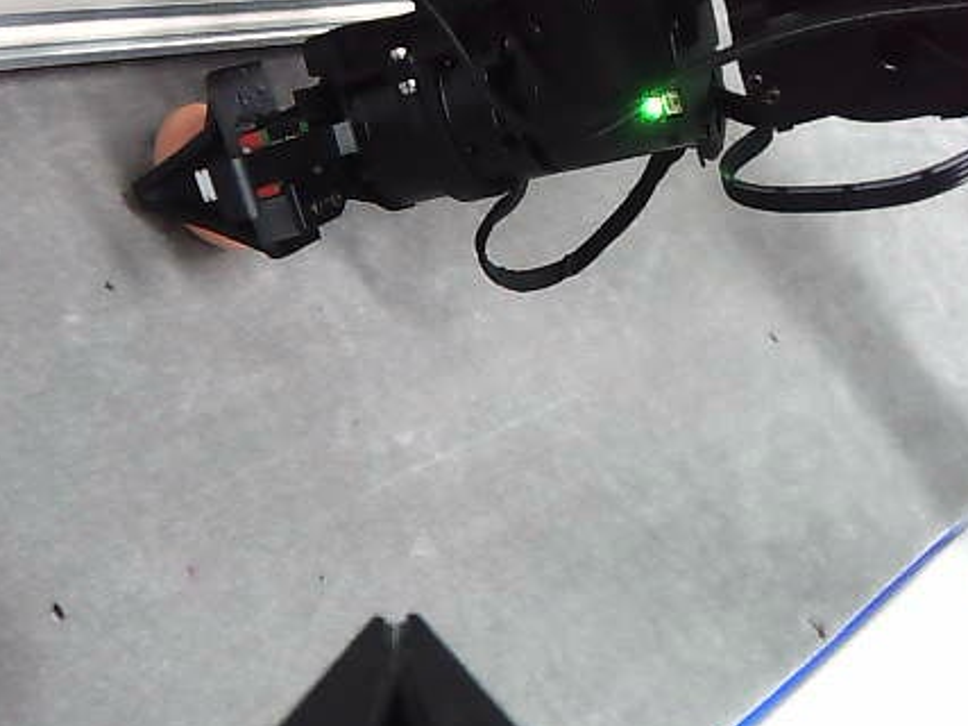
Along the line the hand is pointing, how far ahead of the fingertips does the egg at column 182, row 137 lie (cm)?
About 29.0 centimetres.
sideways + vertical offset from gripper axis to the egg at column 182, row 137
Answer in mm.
It's 82 millimetres left and 27 millimetres up in the gripper's frame.
